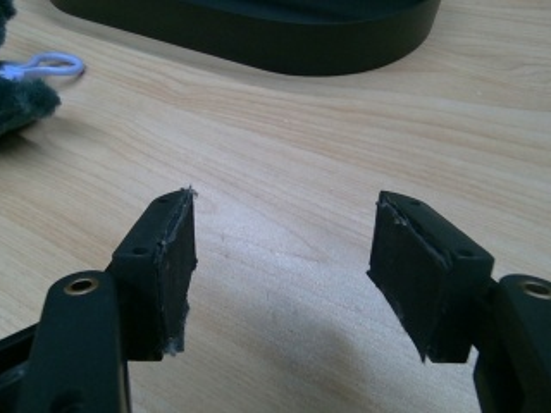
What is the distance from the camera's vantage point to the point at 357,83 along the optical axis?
202mm

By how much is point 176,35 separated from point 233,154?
0.100 meters

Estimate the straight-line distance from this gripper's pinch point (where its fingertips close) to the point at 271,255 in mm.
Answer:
32

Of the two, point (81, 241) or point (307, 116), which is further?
point (307, 116)

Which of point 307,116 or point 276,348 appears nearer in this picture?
point 276,348

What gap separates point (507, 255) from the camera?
0.142 meters

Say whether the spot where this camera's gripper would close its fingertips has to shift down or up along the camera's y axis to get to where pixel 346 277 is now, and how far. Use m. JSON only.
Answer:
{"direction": "down", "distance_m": 0.019}

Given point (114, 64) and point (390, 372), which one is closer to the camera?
point (390, 372)

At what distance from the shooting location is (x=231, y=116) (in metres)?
0.188

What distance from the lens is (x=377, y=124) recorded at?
18.4 cm

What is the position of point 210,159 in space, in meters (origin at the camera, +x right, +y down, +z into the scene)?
(-0.030, -0.022, 0.171)

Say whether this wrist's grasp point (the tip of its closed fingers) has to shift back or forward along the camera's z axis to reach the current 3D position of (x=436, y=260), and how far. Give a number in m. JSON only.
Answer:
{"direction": "back", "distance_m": 0.037}

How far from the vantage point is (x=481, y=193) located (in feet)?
0.522

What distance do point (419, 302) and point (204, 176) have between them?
0.361 ft

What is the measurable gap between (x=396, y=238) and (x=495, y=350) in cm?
3.0

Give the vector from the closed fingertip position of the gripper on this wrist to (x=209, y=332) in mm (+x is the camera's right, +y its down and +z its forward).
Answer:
(-25, 36, 12)

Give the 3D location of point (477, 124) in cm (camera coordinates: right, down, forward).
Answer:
(9.6, -3.9, 18.3)

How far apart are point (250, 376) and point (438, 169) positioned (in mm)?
116

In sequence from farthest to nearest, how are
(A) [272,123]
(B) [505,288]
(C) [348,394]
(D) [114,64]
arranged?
(D) [114,64], (A) [272,123], (C) [348,394], (B) [505,288]

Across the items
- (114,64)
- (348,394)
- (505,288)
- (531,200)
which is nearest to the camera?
(505,288)

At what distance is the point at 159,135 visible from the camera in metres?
0.181

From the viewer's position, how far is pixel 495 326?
69 millimetres

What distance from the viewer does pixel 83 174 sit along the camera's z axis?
167 mm

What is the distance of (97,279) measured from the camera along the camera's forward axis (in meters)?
0.066

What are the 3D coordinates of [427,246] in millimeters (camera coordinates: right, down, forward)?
(31, 8, 79)

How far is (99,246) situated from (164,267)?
0.284 feet

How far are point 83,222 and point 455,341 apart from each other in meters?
0.139
